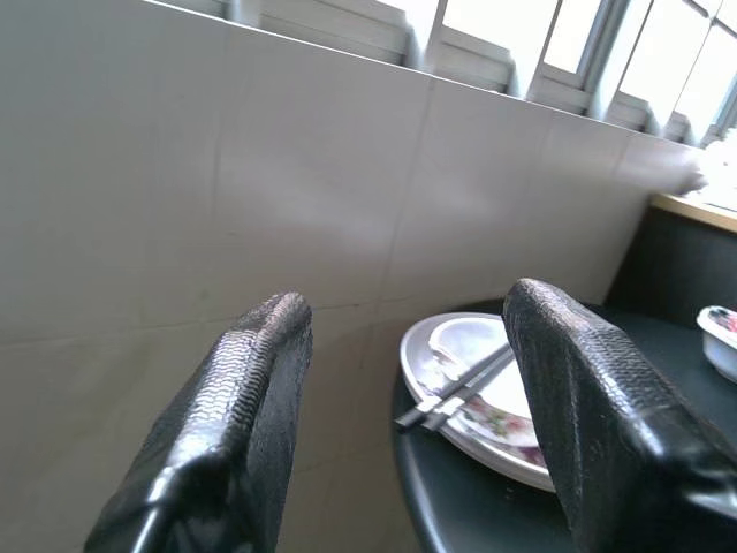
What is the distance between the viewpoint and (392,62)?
489 millimetres

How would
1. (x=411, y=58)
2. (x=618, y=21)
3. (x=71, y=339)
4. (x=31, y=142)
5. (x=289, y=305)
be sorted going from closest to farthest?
(x=289, y=305) → (x=31, y=142) → (x=71, y=339) → (x=411, y=58) → (x=618, y=21)

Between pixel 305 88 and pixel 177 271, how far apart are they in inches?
6.97

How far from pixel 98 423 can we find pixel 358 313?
259 millimetres

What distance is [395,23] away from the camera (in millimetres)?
475

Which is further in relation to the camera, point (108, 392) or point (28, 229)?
point (108, 392)

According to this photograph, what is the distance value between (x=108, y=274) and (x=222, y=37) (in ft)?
0.620

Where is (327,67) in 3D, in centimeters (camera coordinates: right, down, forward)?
(-3.3, -16.1, 36.9)

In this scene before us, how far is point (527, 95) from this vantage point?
591 millimetres

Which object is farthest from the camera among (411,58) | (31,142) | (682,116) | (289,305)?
(682,116)

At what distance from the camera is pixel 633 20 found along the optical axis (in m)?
0.714

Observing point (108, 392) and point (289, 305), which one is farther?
point (108, 392)

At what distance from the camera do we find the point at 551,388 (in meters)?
0.078

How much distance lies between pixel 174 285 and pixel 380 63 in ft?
0.824

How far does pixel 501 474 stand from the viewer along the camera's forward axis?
1.106 feet

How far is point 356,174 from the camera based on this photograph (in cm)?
42.9

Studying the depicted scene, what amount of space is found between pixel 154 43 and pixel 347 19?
21.0 centimetres

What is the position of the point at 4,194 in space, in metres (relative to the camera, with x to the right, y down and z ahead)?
(-0.224, -0.047, 0.286)

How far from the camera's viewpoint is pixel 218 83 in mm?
327

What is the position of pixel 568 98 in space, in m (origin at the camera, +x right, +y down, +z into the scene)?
(0.299, -0.259, 0.697)

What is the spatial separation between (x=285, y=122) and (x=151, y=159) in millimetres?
103

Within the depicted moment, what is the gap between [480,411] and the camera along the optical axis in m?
0.345
